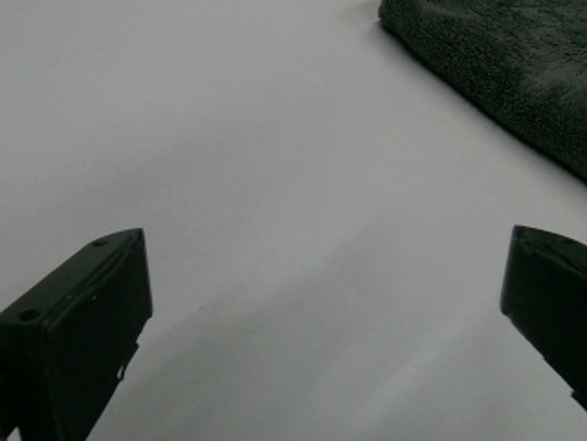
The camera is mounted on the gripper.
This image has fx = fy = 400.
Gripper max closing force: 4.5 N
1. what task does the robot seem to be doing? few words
probably handling a cloth
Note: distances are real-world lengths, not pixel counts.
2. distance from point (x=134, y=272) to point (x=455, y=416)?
0.106 m
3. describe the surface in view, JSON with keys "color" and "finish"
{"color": "white", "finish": "smooth"}
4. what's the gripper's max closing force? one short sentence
The gripper's max closing force is 4.5 N.
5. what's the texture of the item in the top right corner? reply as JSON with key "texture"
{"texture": "fuzzy"}
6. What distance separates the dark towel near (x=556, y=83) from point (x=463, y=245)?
0.098 m
